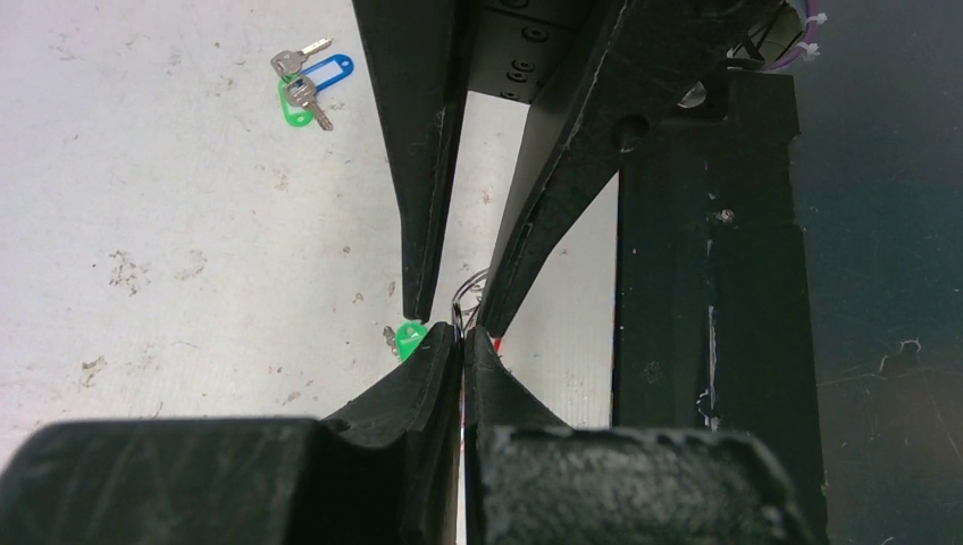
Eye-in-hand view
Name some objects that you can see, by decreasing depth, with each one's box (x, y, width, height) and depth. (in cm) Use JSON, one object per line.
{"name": "silver key", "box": [270, 37, 63, 41], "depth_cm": 40.0}
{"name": "silver key", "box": [284, 76, 50, 55], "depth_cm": 38.8}
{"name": "green key tag", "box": [277, 79, 36, 48], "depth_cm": 38.6}

